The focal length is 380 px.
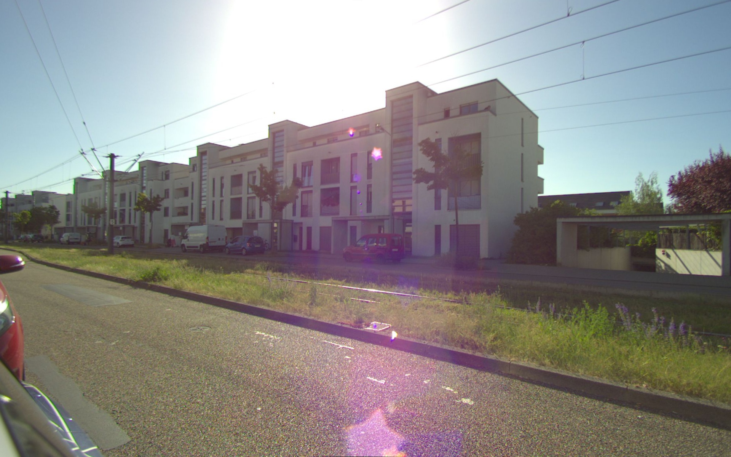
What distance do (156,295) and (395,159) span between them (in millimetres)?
25048

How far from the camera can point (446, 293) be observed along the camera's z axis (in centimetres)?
992

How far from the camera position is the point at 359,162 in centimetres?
3281

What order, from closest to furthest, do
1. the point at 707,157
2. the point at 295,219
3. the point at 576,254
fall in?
1. the point at 576,254
2. the point at 707,157
3. the point at 295,219

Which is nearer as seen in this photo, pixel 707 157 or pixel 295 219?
pixel 707 157

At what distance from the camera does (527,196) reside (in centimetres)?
3229

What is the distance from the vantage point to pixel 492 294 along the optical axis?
9976mm

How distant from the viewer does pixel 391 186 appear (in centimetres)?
3093

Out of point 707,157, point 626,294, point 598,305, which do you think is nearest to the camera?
point 598,305

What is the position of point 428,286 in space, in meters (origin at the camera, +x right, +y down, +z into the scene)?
(2.17, 1.81, 11.94)

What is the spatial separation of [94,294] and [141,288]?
1172 millimetres

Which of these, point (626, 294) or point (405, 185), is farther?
point (405, 185)

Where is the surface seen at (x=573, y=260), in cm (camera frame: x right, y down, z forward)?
(1207, 184, 2146)

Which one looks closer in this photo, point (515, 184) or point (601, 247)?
point (601, 247)

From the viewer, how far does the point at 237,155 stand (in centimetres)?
4730

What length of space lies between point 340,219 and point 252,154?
22.0 metres

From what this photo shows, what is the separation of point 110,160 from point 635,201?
5965 centimetres

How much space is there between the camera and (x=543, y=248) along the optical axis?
2156 cm

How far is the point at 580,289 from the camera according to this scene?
10937mm

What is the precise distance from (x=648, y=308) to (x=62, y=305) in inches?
470

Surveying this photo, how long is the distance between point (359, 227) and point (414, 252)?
5.93 m

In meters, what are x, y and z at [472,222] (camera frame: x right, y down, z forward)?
(7.73, -0.33, 26.15)

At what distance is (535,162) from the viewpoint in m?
34.5
